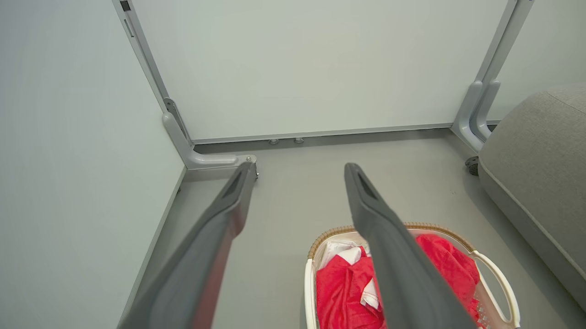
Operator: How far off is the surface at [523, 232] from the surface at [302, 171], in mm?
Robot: 582 millimeters
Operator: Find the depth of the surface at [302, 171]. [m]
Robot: 0.752 meters
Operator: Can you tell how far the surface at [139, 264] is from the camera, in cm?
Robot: 43.8 centimeters
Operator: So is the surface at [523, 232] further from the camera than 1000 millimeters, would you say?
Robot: No
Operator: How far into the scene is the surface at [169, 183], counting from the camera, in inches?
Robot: 22.6 inches
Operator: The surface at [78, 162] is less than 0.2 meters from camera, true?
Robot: No
